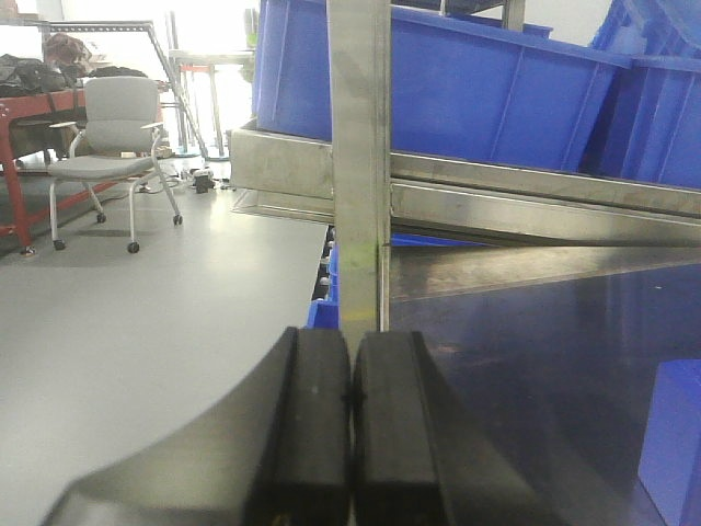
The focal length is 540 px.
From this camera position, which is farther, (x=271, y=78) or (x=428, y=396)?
(x=271, y=78)

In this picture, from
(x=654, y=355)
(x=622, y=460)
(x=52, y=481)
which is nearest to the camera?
(x=622, y=460)

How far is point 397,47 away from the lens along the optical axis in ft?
2.184

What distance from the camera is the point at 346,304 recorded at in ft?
2.073

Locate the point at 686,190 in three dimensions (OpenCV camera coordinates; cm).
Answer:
(41.8, -5.8, 64.9)

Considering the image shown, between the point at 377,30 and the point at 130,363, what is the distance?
1.510 metres

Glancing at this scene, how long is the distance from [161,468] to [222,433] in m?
0.011

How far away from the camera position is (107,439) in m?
1.400

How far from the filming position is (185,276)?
2375mm

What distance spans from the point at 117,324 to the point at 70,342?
0.166m

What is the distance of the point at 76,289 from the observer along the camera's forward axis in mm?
2283

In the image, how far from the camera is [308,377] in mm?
98

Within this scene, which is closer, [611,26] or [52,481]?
[611,26]

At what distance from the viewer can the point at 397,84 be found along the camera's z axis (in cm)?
68.5

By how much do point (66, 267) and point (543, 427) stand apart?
258.8 centimetres

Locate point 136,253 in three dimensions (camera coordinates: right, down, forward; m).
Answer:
(-0.977, 0.074, 2.660)

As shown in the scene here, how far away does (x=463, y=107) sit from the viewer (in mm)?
695
